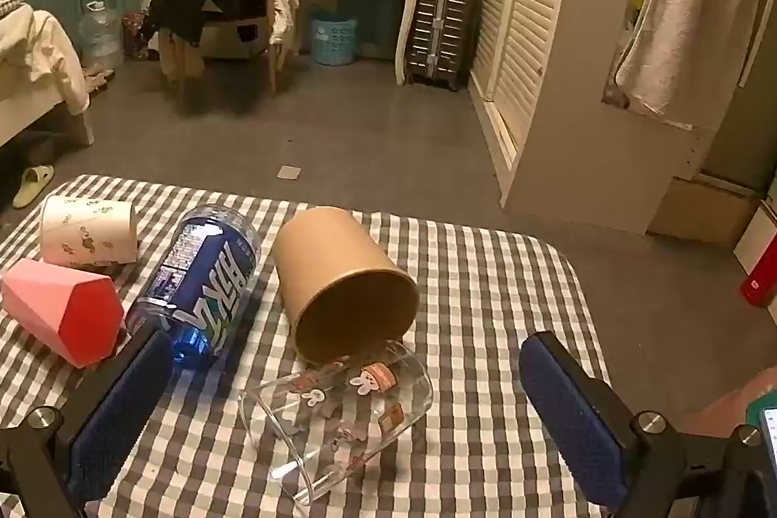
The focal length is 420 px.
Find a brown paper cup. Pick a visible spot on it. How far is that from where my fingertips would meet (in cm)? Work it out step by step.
Where the fingertips would meet: at (351, 325), depth ≈ 12.9 cm
Brown paper cup: at (346, 298), depth ≈ 30.1 cm
Ahead = object depth − fingertip depth = 30.1 − 12.9 = 17.2 cm
Right of the fingertips ≈ -0.2 cm
Down from the fingertips ≈ 2.8 cm
Distance = √(ahead² + right² + down²) = √(17.2² + (-0.2)² + 2.8²) = 17.4 cm
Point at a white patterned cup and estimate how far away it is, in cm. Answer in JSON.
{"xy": [312, 425], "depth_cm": 17.7}
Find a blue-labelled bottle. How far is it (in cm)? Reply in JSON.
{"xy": [196, 294], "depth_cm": 23.8}
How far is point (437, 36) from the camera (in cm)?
204.7
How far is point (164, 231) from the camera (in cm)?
36.9
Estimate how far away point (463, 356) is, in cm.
28.8
